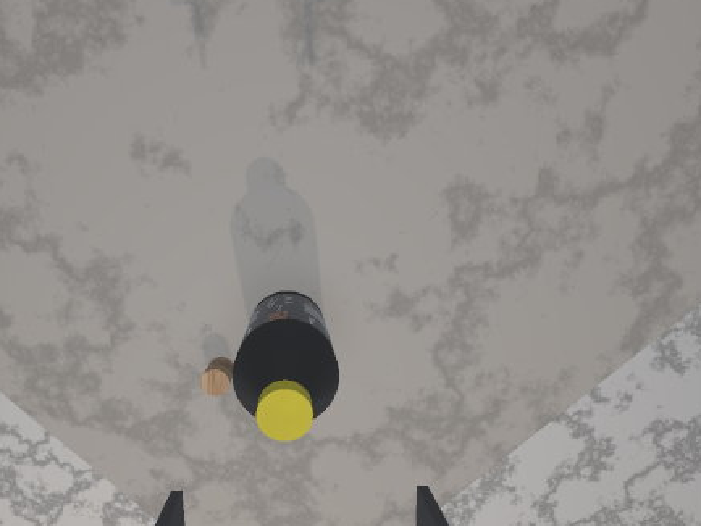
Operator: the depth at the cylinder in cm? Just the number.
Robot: 38.8
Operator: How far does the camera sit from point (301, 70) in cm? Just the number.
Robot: 36.3
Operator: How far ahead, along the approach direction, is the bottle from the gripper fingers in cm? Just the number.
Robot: 12.5
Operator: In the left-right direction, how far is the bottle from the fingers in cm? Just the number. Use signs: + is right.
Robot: -0.6
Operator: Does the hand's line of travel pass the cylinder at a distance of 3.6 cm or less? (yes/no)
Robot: no
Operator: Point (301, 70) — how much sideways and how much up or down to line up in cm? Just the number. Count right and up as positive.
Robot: [+0.4, +21.8]
